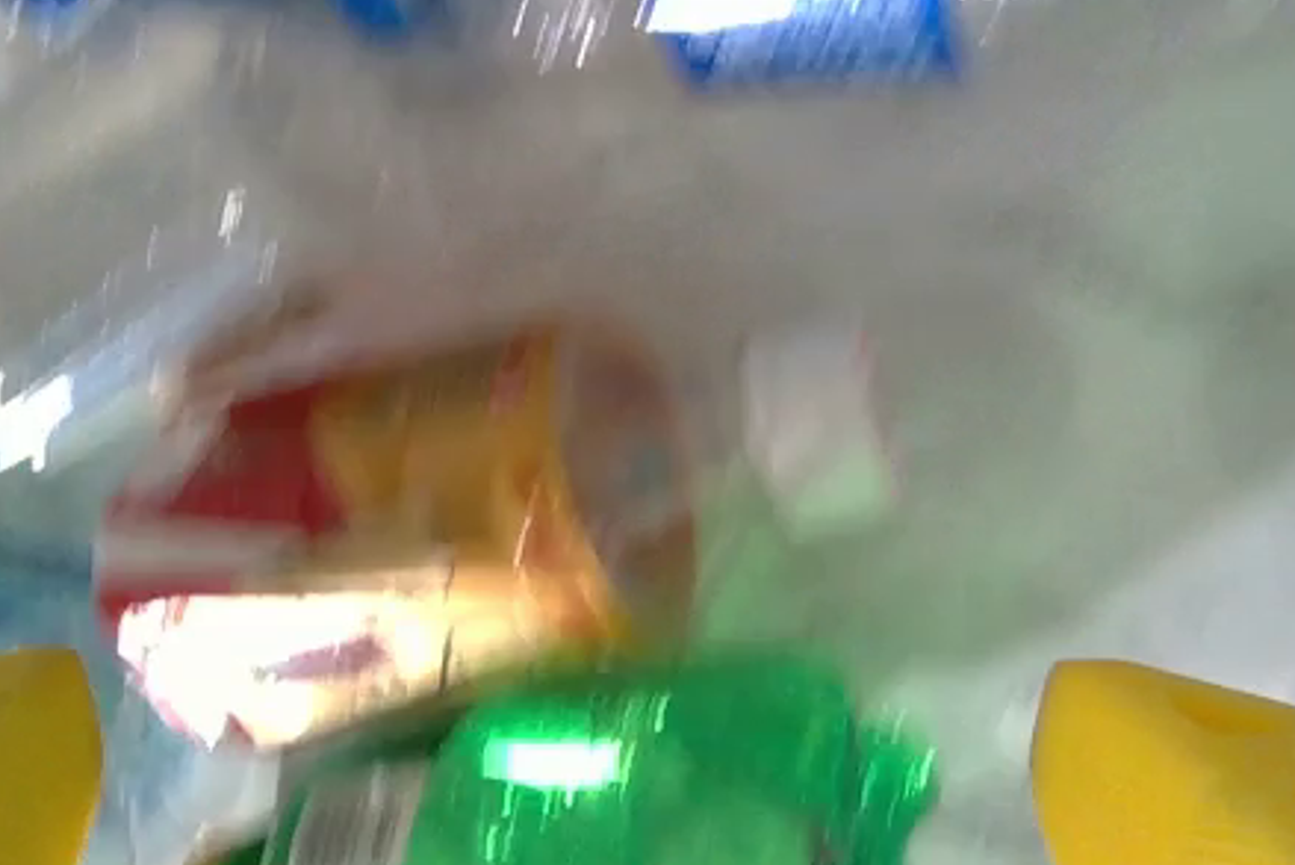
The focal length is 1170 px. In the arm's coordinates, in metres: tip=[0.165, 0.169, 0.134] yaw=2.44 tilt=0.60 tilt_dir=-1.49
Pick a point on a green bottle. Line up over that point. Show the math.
Green bottle: pixel (620, 825)
Where the gripper would land: (819, 506)
Gap right in the picture ≈ -0.024 m
Gap up in the picture ≈ -0.044 m
Picture right, in the arm's axes = (cos(yaw), sin(yaw)) = (cos(2.44), sin(2.44)) = (-0.764, 0.645)
Picture up, in the arm's axes = (-sin(yaw), cos(yaw)) = (-0.645, -0.764)
Move = gap right × picture right + gap up × picture up = -0.024 × (-0.764, 0.645) + (-0.044) × (-0.645, -0.764) = (0.047, 0.018) m
Target = tip + move = (0.165, 0.169) + (0.047, 0.018) = (0.212, 0.187) m
Distance to move = √(0.047² + 0.018²) = 0.050 m
Lined up before moving (within 0.02 m)? 0.050 ≥ 0.02, so no
